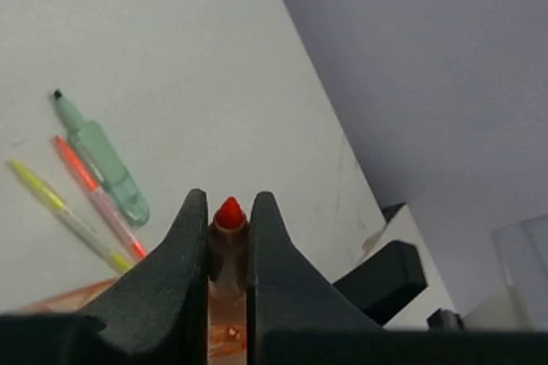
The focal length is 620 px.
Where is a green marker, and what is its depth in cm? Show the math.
Position in the image: (86, 135)
Endpoints: (53, 94), (147, 217)
Span in the image = √((147 - 53)² + (217 - 94)²) = 155 px
True span ≈ 11.2 cm
Distance = focal length · true span / span in the image = 620 · 11.2 / 155 = 44.8 cm
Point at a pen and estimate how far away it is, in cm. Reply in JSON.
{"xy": [43, 192], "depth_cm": 40.4}
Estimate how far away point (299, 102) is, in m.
0.685
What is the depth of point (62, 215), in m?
0.410
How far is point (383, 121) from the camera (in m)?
0.760
